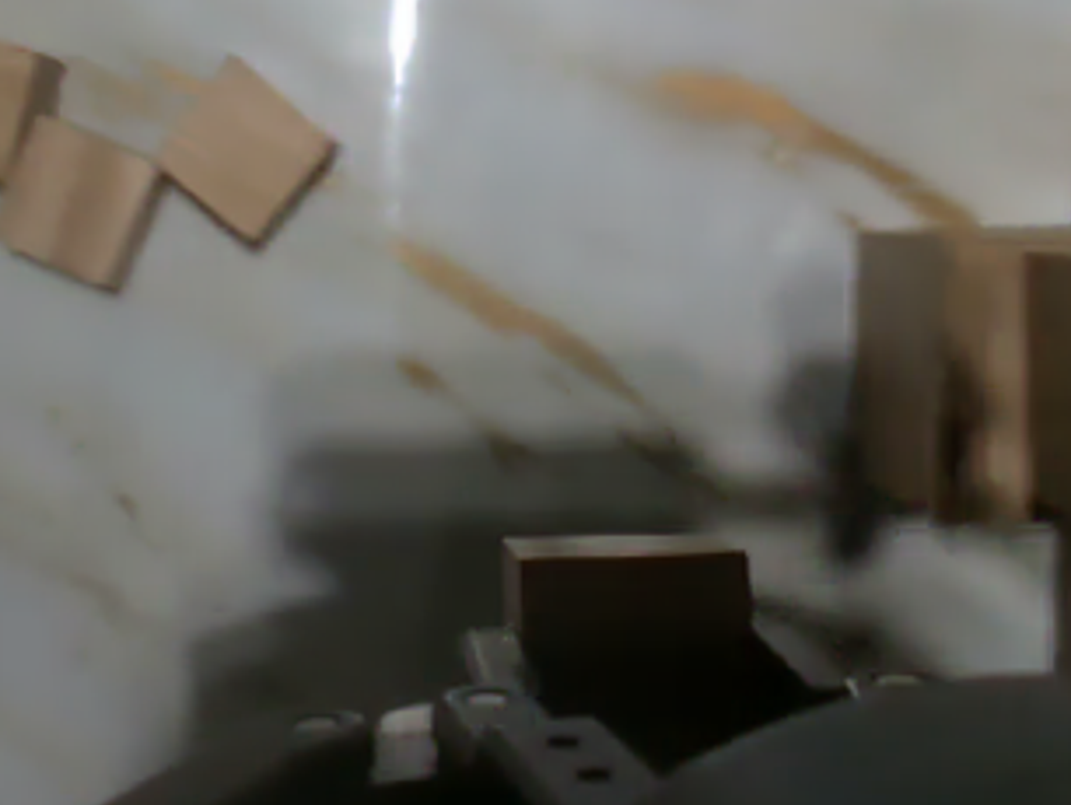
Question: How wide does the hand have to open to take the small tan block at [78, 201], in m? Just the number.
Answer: 0.032

